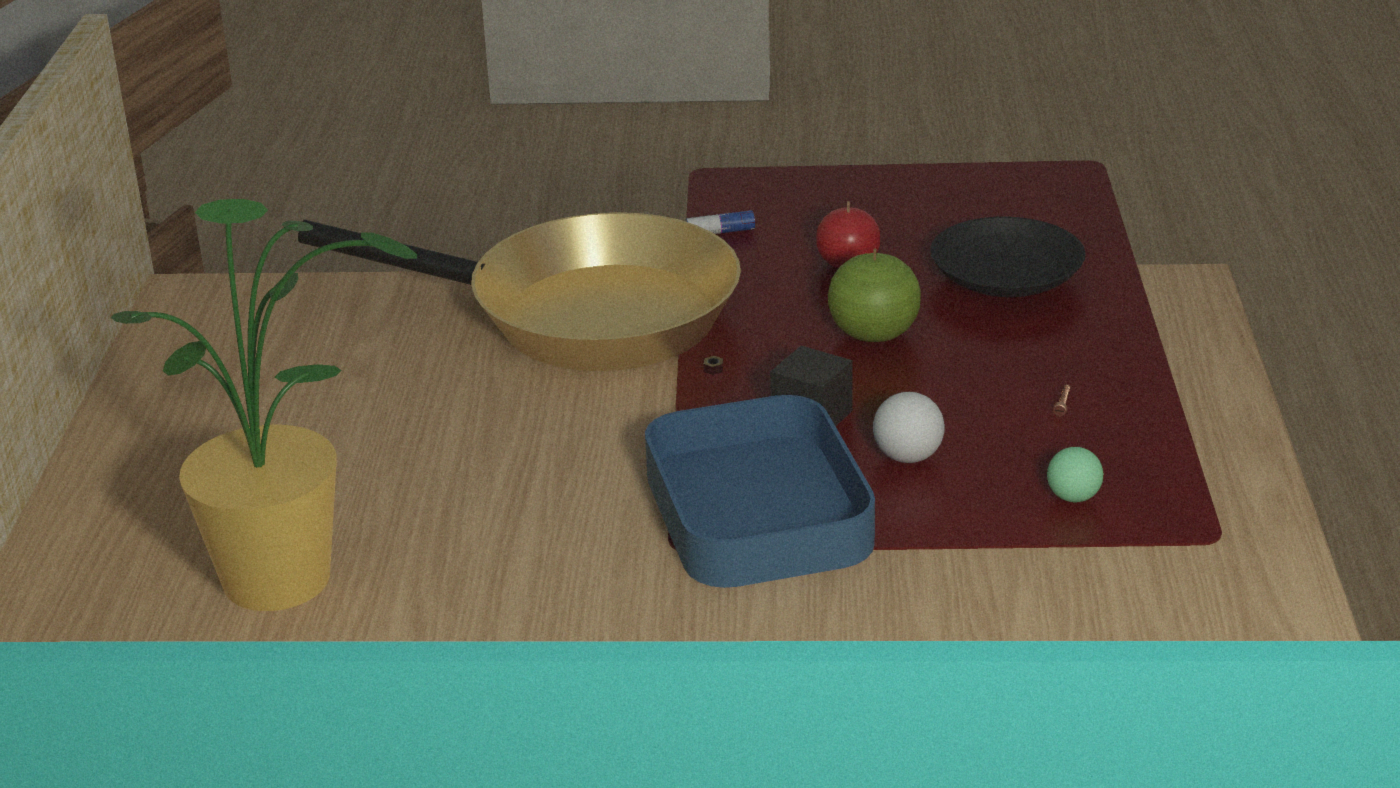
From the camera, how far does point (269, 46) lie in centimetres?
430.3

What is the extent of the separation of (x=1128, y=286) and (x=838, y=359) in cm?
34.4

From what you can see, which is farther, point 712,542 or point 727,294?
point 727,294

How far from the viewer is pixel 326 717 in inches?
54.21

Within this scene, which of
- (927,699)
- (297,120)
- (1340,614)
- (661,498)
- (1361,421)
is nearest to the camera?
(927,699)

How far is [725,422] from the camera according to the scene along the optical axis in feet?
5.791

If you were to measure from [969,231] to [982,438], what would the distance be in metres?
0.329

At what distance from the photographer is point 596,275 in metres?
2.033

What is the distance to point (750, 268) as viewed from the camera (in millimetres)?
2044

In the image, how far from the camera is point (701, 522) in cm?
168.5

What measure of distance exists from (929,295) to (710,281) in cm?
20.0

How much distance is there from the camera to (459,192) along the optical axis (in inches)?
146.18

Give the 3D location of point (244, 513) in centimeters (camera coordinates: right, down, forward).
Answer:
(-32.2, 8.5, 154.9)

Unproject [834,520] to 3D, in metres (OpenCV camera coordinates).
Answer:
(0.103, 0.097, 1.681)

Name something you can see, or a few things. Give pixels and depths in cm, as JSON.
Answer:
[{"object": "battery", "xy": [725, 222], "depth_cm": 209.6}, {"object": "ball", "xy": [908, 427], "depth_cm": 171.6}]

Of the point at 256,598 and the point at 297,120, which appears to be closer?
the point at 256,598

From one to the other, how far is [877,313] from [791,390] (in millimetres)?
137

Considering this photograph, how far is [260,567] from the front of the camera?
1.584 m
